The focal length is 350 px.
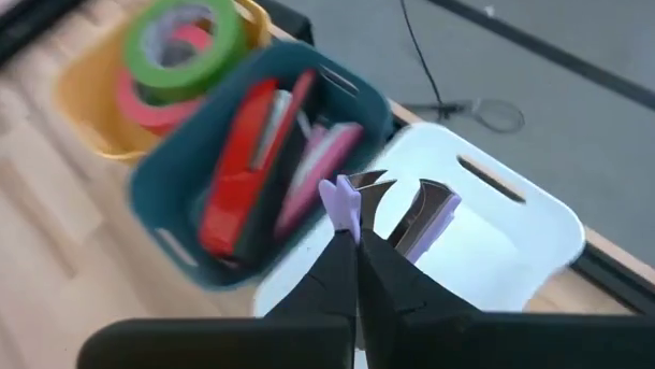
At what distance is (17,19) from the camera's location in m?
0.482

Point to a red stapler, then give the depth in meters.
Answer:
(238,167), 0.277 meters

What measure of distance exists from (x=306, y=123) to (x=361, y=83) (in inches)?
2.34

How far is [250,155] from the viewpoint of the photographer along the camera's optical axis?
0.282 metres

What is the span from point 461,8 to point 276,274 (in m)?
1.585

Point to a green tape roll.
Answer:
(185,32)

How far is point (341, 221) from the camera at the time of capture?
116 mm

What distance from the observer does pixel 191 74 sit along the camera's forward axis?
1.019 feet

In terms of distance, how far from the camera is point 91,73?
351 mm

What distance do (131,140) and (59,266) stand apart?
15.0 cm

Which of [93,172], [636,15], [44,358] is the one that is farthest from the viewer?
[636,15]

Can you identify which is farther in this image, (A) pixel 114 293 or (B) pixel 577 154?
(B) pixel 577 154

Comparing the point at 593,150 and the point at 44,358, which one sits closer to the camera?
the point at 44,358

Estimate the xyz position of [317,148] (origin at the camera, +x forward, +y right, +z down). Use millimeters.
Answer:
(323, -10, -33)

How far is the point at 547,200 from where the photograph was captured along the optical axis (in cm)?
23.8

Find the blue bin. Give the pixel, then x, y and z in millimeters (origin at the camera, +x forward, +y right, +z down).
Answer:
(158, 199), at (301, -148, 13)

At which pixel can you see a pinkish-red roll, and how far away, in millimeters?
(142, 102), 342 millimeters

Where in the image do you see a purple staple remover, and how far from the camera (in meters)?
(433, 218), 0.134 meters

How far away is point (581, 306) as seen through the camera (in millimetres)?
274

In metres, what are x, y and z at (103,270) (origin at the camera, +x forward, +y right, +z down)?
(0.341, -0.224, 0.086)

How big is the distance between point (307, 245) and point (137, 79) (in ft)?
0.749

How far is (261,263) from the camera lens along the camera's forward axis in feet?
0.868
